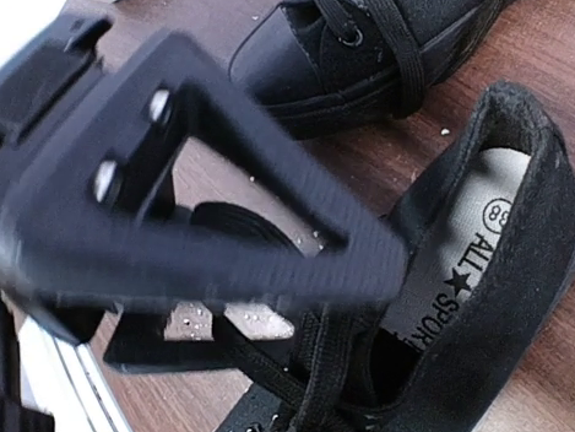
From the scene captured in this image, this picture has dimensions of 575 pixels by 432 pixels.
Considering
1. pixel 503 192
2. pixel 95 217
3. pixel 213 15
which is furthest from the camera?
pixel 213 15

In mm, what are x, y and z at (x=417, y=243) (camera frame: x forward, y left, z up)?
(117, -38, -8)

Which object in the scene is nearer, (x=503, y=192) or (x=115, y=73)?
(x=115, y=73)

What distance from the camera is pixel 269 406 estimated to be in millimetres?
147

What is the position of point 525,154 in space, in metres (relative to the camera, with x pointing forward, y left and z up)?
(0.101, -0.065, 0.017)

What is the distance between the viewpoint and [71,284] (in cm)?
6.2

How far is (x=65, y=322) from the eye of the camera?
100mm

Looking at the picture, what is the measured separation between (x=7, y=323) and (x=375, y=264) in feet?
0.29

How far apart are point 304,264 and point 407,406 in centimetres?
6.9

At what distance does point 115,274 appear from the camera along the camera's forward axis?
0.07 meters

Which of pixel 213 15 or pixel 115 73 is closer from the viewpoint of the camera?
pixel 115 73

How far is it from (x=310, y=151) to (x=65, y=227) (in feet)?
0.54

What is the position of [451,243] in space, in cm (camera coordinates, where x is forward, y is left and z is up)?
(11.8, -4.9, -0.8)

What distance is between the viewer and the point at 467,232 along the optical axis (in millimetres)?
115

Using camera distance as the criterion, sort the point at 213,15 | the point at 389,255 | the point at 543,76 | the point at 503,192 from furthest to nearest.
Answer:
1. the point at 213,15
2. the point at 543,76
3. the point at 503,192
4. the point at 389,255

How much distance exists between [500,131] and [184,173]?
0.694 ft

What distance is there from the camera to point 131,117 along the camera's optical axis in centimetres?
7.6

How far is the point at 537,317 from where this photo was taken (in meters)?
0.11

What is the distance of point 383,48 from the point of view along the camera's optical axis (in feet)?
0.51

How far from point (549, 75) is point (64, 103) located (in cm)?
18.0

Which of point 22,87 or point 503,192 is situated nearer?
point 22,87

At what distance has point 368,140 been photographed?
19.6 cm
